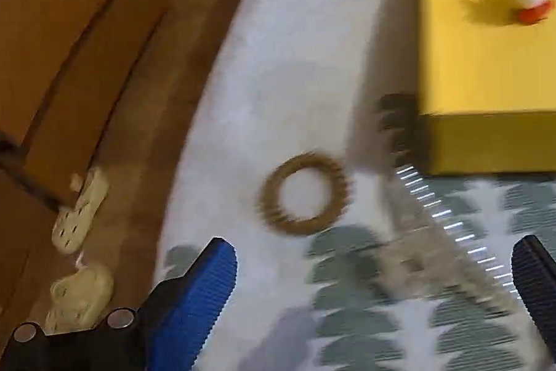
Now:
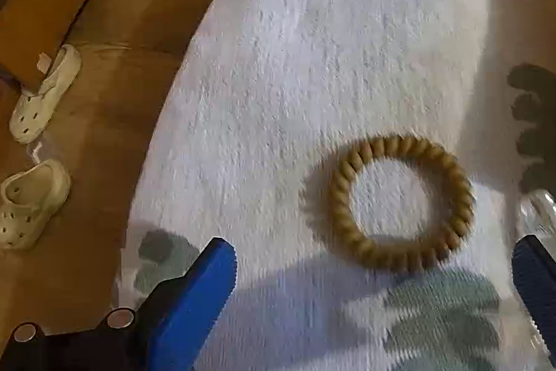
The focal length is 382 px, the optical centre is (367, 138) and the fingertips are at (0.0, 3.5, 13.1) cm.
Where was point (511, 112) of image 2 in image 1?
[381, 126]
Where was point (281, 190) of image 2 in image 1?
[244, 205]
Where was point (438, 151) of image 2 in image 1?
[329, 162]
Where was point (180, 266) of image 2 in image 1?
[182, 268]
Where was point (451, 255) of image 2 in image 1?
[342, 217]
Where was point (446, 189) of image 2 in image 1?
[336, 181]
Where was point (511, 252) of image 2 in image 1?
[388, 213]
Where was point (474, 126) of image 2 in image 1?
[354, 140]
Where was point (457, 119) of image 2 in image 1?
[341, 140]
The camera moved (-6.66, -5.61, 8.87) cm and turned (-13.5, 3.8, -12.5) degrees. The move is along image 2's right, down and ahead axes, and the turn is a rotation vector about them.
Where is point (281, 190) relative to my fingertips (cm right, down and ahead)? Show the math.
Match in image 1: (244, 205)
Lens distortion: small
Without the rotation = (244, 205) rotated by (13.5, -3.8, 12.5) degrees = (214, 84)
Parallax in y = 84 - 190 = -106 px
Pixels from centre = 84 - 138 = -54 px
Depth = (focal length · move down - pixels from centre · move ahead) / parallax = (382 · (-5.61) - (-54) · 8.87) / (-106) = (-2143.02 - (-478.98)) / (-106) = -1664.04 / (-106) = 15.7 cm
Right of the camera = (x - centre x) · depth / focal length = (281 - 367) · 15.7 / 382 = -3.5 cm
Down from the camera = (y - centre y) · depth / focal length = (190 - 138) · 15.7 / 382 = 2.1 cm
From the fingertips = (right, down, depth) - fingertips = (-3.5, 2.1, 15.7) - (0.0, 3.5, 13.1) = (-3.5, -1.4, 2.6) cm
Between the fingers? no
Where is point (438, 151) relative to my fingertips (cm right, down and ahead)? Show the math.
Match in image 1: (329, 162)
Lens distortion: small
Without the rotation = (329, 162) rotated by (13.5, -3.8, 12.5) degrees = (308, 60)
Parallax in x = 308 - 438 = -130 px
Pixels from centre = 308 - 367 = -59 px
Depth = (focal length · move right - pixels from centre · move ahead) / parallax = (382 · (-6.66) - (-59) · 8.87) / (-130) = (-2544.12 - (-523.33)) / (-130) = -2020.79 / (-130) = 15.5 cm
Right of the camera = (x - centre x) · depth / focal length = (438 - 367) · 15.5 / 382 = 2.9 cm
Down from the camera = (y - centre y) · depth / focal length = (151 - 138) · 15.5 / 382 = 0.5 cm
From the fingertips = (right, down, depth) - fingertips = (2.9, 0.5, 15.5) - (0.0, 3.5, 13.1) = (2.9, -3.0, 2.4) cm
Between the fingers? no
